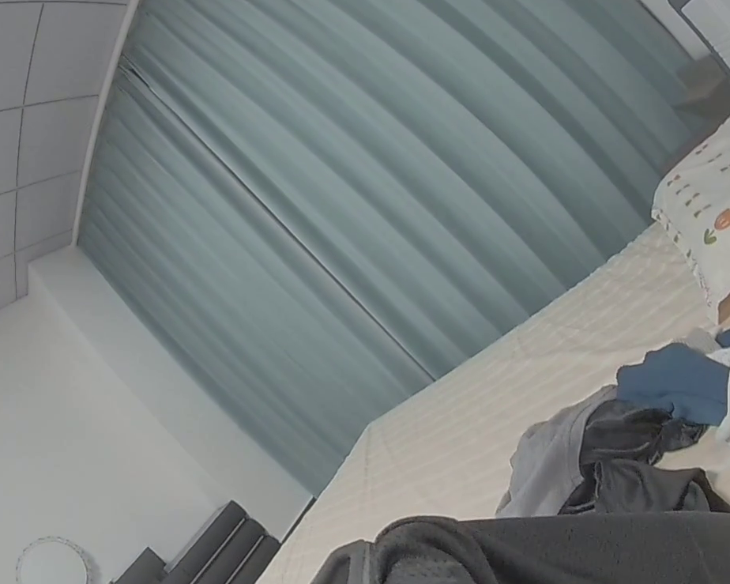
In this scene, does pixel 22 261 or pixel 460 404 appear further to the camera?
pixel 22 261

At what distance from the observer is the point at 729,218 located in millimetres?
567

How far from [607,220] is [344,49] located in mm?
1243

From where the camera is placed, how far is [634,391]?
503 mm

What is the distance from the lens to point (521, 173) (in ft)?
4.903

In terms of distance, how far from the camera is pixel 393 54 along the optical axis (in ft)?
4.948

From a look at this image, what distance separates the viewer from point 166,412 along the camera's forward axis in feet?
8.908

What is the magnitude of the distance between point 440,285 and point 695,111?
1.220 metres

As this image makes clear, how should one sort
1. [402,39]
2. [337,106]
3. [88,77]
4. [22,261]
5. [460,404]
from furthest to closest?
[22,261], [88,77], [337,106], [402,39], [460,404]

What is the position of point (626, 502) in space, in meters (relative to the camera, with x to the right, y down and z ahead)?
(0.317, 0.248, 0.400)

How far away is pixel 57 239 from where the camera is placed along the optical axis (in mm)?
2785

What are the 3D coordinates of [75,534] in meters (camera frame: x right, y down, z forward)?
(-1.978, 1.589, 2.113)

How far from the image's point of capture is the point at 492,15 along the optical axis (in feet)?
4.302

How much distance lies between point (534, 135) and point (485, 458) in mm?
1175

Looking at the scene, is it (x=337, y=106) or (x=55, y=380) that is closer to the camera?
(x=337, y=106)

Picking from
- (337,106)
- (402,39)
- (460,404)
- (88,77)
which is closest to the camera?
(460,404)

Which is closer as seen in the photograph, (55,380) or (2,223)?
(2,223)

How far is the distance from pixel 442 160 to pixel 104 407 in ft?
9.643

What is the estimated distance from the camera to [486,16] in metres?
1.322

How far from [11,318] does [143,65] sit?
7.421 feet

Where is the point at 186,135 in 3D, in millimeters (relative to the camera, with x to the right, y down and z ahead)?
(-975, -868, 2086)

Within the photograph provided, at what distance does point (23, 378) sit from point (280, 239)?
7.763ft

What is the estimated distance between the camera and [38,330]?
9.045ft
